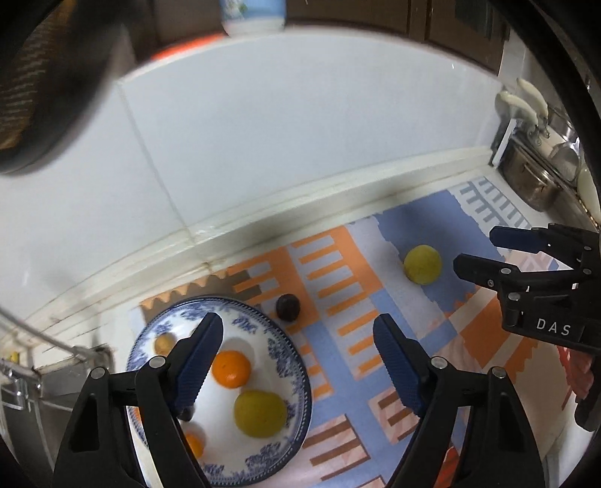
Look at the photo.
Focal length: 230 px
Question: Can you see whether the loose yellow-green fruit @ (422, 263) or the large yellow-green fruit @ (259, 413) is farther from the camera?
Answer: Looks like the loose yellow-green fruit.

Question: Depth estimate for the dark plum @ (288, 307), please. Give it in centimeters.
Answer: Roughly 23.4 centimeters.

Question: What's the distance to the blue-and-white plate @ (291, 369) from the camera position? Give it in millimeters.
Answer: Estimated at 206 millimeters.

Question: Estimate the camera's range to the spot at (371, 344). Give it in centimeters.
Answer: Maybe 22.6 centimeters.

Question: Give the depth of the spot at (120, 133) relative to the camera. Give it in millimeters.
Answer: Maybe 132 millimeters.

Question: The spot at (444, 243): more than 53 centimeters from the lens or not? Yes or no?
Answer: No

